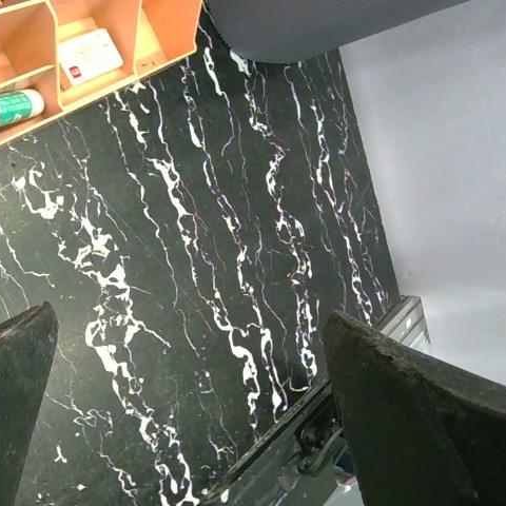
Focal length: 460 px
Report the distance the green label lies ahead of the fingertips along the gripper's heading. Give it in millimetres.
around 184 mm

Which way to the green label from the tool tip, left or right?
left

